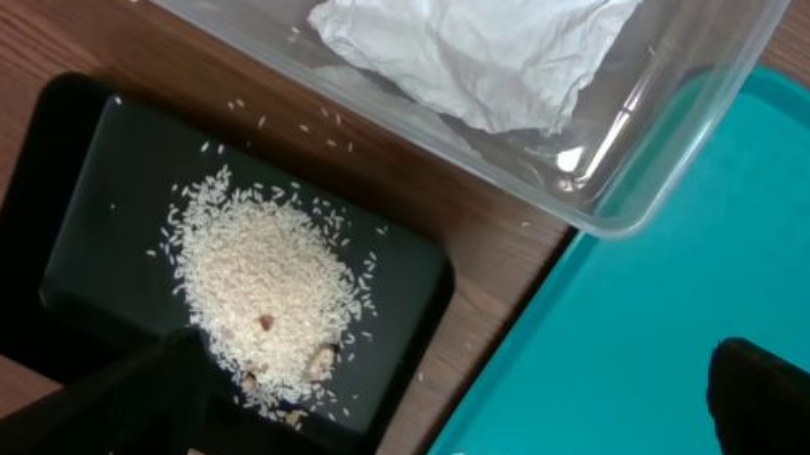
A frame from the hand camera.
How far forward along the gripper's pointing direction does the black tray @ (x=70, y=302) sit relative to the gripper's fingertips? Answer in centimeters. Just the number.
21.6

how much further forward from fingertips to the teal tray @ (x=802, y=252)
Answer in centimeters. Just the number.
19.6

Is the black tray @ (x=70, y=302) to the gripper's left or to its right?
left

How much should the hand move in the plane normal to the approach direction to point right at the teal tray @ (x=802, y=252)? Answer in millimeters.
right by 209, then down by 112

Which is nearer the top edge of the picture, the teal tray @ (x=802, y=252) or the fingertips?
the teal tray @ (x=802, y=252)

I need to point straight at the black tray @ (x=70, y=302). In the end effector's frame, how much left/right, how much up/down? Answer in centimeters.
left by 27.6, then down by 17.0

